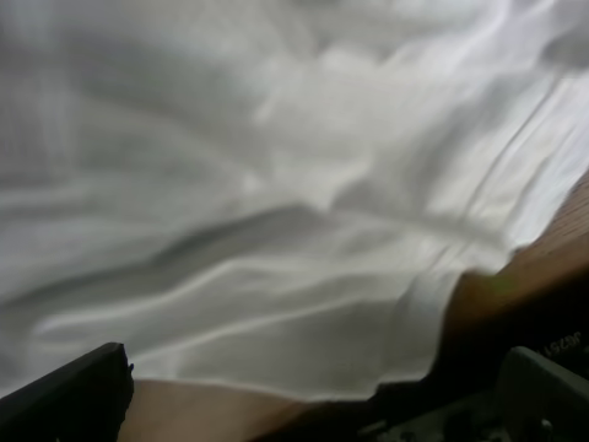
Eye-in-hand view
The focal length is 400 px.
Reaching the white fabric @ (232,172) means the fingers travel four centimetres to the left, two centimetres up and nine centimetres forward.
